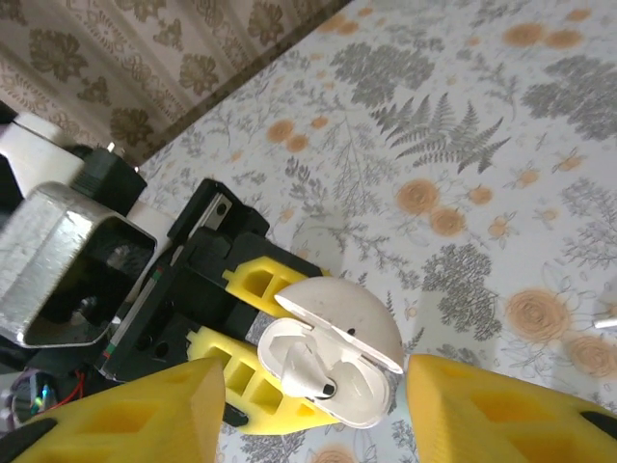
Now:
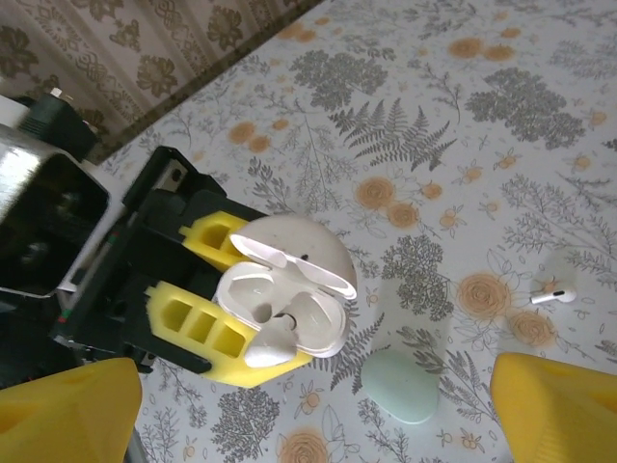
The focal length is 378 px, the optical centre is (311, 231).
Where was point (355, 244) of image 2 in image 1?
[394, 252]
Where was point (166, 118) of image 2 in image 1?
[206, 116]
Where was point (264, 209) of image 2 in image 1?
[301, 212]
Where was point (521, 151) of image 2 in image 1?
[586, 152]
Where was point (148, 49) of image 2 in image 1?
[190, 48]
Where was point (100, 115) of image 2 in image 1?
[145, 114]
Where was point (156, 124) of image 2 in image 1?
[197, 123]
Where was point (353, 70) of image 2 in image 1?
[397, 64]
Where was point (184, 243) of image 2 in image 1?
moved
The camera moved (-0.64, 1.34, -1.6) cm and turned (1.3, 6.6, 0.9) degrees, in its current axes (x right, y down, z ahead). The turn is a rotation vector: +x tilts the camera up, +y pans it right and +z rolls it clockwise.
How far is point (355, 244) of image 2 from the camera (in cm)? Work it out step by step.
In image 1: (394, 252)
Lens distortion: small
Corrected for the turn = (394, 252) rotated by (-1.3, -6.6, -0.9) degrees = (350, 259)
Parallax in y = 259 - 244 = 15 px
Pixels from centre = 259 - 231 = 28 px
Depth = (focal length * move down - pixels from centre * move ahead) / parallax = (378 * 1.34 - 28 * (-1.6)) / 15 = (506.52 - (-44.8)) / 15 = 551.32 / 15 = 36.8 cm
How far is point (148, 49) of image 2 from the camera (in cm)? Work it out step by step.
In image 1: (190, 48)
Lens distortion: small
Corrected for the turn = (190, 48) rotated by (-1.3, -6.6, -0.9) degrees = (139, 53)
Parallax in x = 139 - 148 = -9 px, too small to triangulate
Depth by eye: about 58.9 cm
